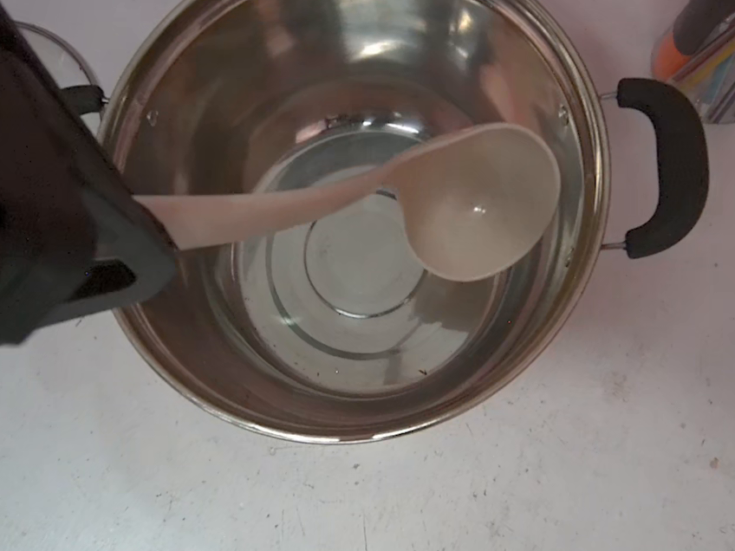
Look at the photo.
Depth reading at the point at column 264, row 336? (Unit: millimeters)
402 millimetres
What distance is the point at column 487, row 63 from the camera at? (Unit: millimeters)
350 millimetres
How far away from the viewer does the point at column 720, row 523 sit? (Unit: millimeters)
334 millimetres
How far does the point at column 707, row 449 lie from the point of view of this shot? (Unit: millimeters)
348 millimetres
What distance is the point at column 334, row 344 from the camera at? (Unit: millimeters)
399 millimetres
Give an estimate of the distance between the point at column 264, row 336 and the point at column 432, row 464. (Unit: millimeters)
139 millimetres
